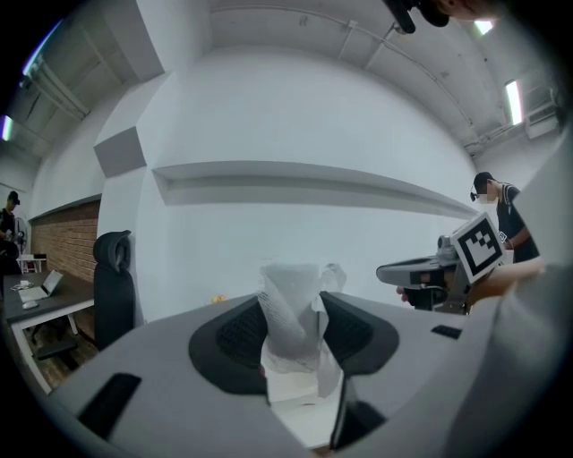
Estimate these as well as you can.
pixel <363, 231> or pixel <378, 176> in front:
Pixel <378, 176>.
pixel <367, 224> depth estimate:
0.782 m.
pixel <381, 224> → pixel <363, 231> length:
0.170 m.
